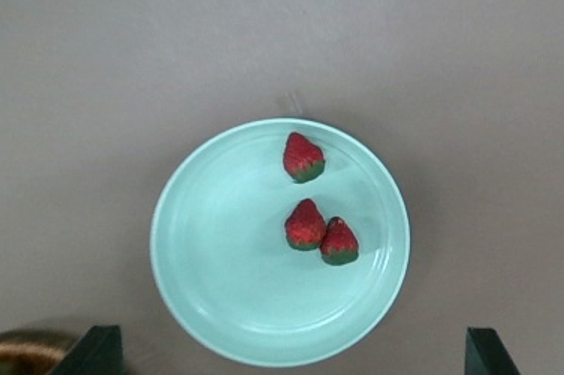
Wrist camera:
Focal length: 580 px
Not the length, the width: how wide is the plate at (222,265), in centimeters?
20.1 centimeters

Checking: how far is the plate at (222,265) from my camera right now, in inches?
18.3 inches

